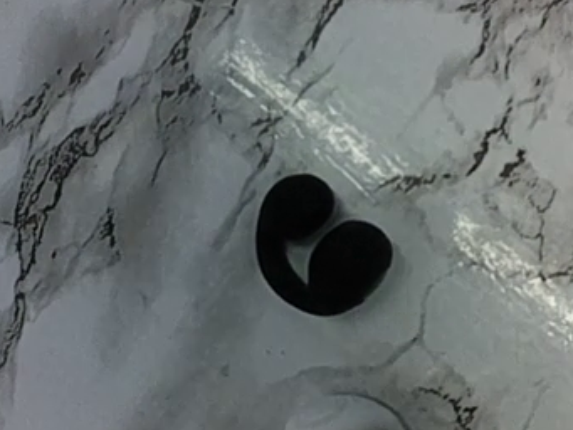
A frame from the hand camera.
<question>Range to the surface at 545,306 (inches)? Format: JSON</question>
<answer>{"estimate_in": 4.0}</answer>
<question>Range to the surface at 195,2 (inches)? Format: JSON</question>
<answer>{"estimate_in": 4.6}</answer>
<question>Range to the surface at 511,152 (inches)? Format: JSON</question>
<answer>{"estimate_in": 4.0}</answer>
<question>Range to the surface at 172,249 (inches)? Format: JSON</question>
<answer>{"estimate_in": 4.6}</answer>
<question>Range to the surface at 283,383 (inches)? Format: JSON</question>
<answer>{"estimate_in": 4.4}</answer>
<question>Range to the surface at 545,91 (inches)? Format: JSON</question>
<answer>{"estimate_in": 4.0}</answer>
